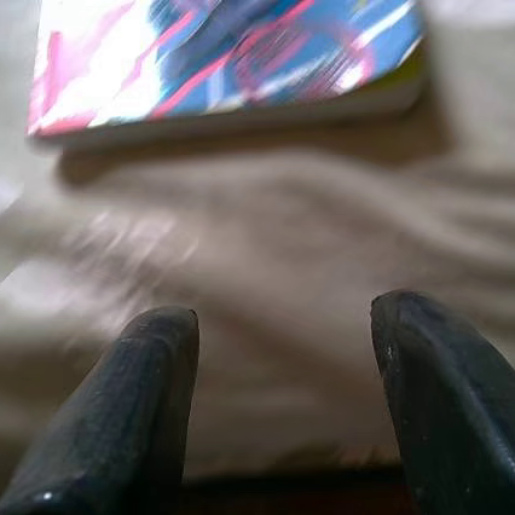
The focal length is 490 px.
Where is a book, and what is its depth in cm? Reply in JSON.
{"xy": [128, 69], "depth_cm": 17.2}
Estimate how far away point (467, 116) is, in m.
0.157
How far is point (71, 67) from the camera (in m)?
0.175
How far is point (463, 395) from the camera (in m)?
0.063
